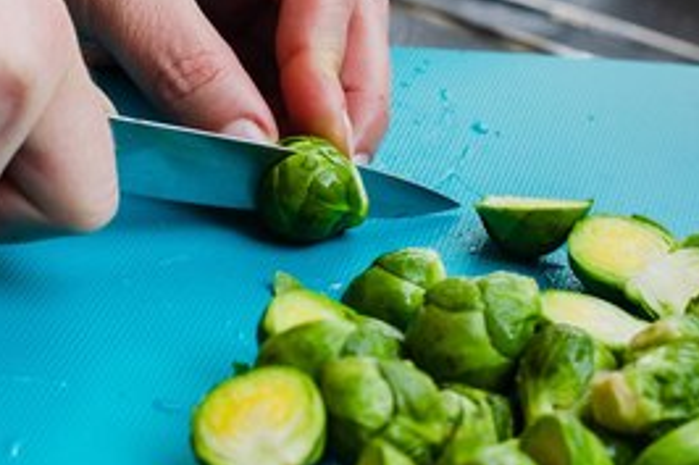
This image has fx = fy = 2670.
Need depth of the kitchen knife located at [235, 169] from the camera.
Depth: 700 mm.

